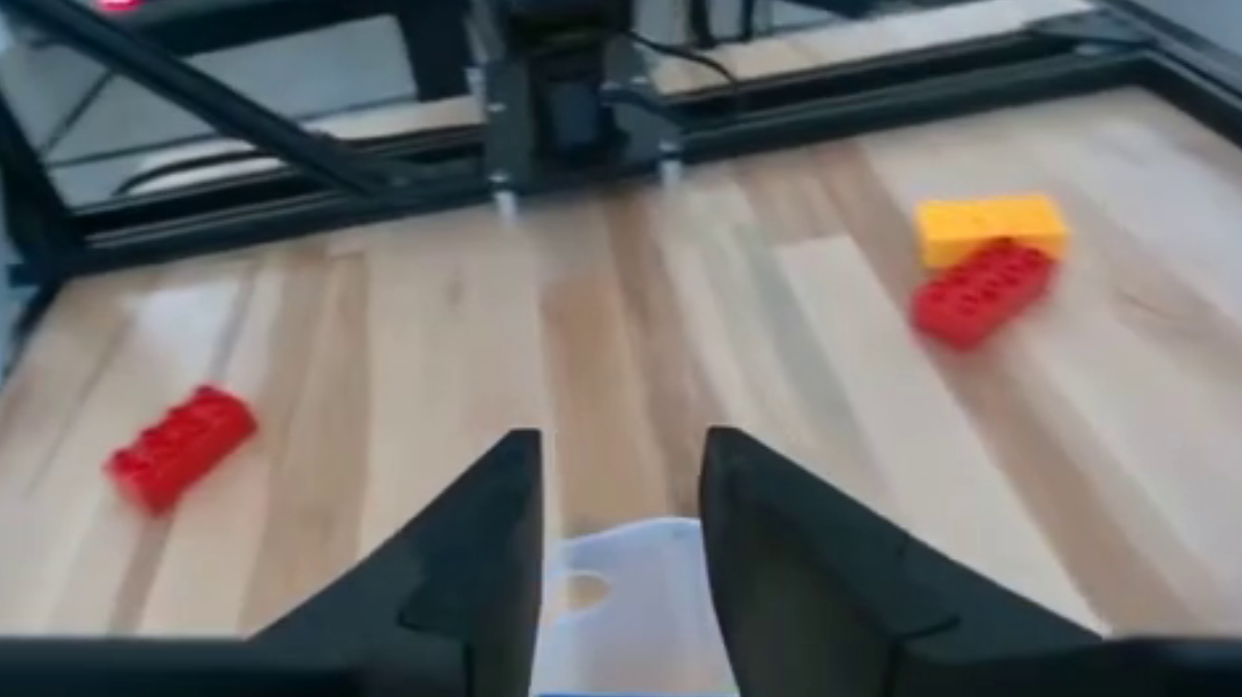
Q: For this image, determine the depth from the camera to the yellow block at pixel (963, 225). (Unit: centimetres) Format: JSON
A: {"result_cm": 43.0}
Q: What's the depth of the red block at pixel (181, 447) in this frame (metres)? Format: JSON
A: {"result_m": 0.399}
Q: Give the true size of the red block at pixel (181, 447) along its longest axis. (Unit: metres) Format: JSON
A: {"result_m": 0.063}
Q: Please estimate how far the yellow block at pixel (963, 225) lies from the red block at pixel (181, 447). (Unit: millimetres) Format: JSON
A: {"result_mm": 398}
